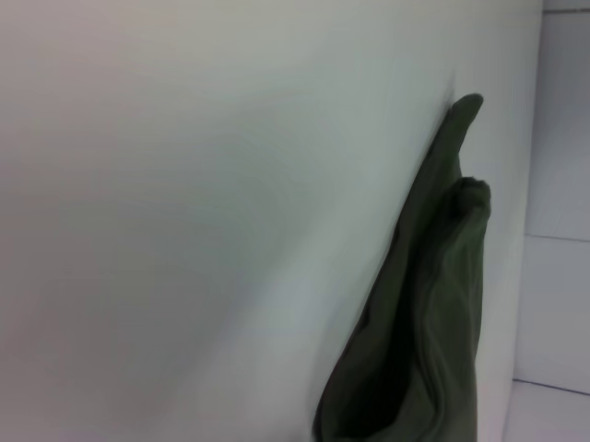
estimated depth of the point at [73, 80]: 82 millimetres
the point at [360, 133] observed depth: 195 millimetres
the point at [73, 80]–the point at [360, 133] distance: 126 millimetres
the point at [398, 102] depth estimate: 234 millimetres
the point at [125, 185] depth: 93 millimetres
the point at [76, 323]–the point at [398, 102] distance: 179 millimetres
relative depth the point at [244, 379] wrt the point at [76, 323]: 50 millimetres
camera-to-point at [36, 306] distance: 81 millimetres
